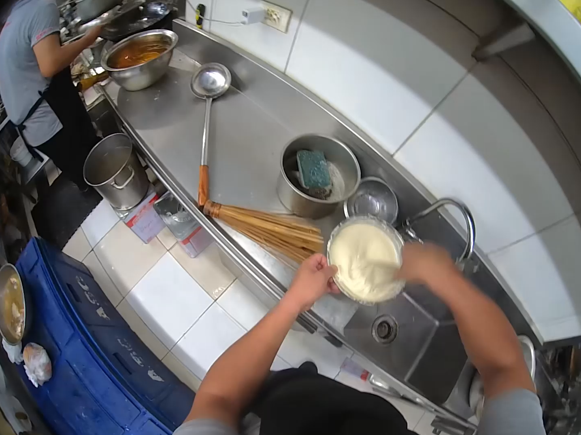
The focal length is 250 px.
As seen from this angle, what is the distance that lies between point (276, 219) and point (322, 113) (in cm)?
41.5

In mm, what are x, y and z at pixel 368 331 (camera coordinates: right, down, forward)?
(277, 416, 806)

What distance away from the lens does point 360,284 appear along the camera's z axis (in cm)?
53.0

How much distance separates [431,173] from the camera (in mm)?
535

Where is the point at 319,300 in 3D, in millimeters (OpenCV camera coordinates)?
(68, 201, 574)

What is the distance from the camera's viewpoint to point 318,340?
4.350ft

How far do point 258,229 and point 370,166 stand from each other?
0.34 metres

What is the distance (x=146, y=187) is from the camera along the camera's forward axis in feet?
3.38

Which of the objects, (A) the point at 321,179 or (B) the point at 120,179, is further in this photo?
(B) the point at 120,179

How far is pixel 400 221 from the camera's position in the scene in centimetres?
65.5

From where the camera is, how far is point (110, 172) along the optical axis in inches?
30.91

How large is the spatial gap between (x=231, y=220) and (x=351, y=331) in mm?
570

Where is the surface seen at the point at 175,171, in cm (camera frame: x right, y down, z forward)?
(-32.7, -13.0, 64.5)

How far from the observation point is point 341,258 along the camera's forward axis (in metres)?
0.55

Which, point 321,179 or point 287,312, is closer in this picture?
point 287,312

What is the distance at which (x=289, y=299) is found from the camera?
442mm

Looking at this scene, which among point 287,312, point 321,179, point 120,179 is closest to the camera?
point 287,312

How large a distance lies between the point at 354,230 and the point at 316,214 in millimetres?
108

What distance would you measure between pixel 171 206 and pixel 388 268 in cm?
93.0

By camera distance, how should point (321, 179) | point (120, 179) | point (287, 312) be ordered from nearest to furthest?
1. point (287, 312)
2. point (321, 179)
3. point (120, 179)

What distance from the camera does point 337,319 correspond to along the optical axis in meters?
0.56

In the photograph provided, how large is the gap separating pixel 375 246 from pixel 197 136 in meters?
0.64
